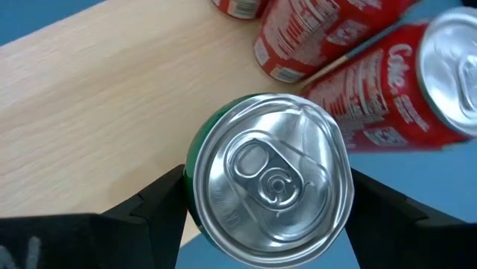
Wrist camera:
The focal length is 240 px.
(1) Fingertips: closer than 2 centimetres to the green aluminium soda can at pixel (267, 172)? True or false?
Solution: False
